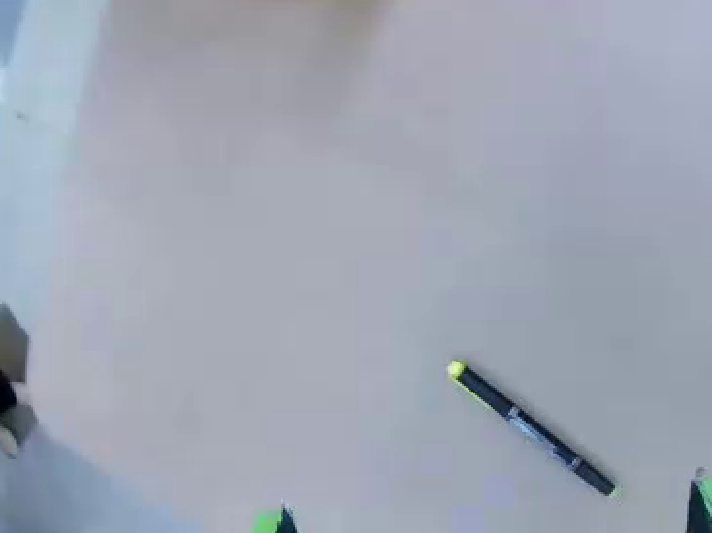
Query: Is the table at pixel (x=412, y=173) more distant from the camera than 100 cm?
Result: Nope
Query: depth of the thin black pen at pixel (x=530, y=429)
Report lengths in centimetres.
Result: ~41 cm
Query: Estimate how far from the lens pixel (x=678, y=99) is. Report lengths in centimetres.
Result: ~37 cm
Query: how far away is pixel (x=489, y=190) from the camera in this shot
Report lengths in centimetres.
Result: ~41 cm
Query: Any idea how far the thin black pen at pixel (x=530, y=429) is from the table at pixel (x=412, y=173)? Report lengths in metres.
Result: ~0.17 m
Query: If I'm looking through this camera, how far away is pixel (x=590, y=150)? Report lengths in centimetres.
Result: ~39 cm
